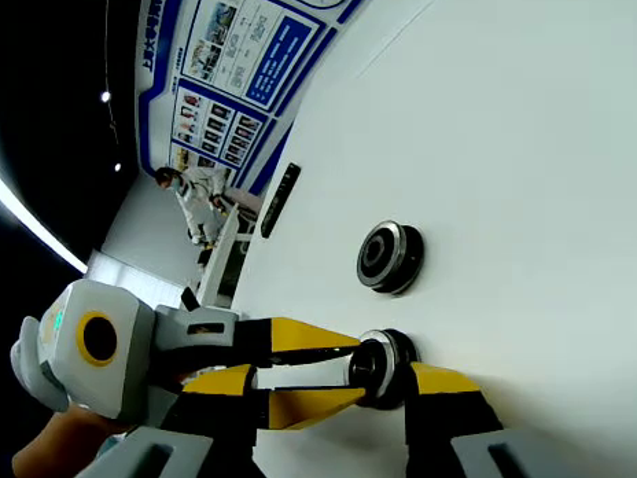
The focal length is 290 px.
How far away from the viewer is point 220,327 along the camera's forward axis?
15.7cm

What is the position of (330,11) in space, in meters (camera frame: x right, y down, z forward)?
(0.068, -1.707, 1.695)

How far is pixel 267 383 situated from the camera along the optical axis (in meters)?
0.30

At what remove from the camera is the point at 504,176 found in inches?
4.80

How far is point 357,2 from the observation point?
1.59 m

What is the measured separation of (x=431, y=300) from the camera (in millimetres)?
141

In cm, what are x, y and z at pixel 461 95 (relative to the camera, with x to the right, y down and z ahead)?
(10.4, -10.4, 17.4)

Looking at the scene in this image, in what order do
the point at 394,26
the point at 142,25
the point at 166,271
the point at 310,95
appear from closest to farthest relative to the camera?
1. the point at 394,26
2. the point at 310,95
3. the point at 142,25
4. the point at 166,271

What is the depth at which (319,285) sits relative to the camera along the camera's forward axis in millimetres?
275

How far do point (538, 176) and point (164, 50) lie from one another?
3145 millimetres

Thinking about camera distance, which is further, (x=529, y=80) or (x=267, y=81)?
(x=267, y=81)

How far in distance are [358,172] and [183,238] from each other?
14.289 feet

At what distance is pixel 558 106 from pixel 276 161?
348.9cm

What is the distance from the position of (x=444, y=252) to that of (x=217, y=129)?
3.41 m

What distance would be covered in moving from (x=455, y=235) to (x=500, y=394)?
86 mm

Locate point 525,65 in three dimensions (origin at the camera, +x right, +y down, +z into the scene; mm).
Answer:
(126, -106, 120)

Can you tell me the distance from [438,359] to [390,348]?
0.079 ft

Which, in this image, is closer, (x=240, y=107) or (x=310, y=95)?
(x=310, y=95)

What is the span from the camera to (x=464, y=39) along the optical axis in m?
0.19

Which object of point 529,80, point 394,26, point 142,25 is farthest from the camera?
point 142,25

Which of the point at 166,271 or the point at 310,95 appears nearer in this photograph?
the point at 310,95

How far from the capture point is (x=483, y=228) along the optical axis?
12.6 cm

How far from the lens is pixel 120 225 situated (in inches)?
150.63
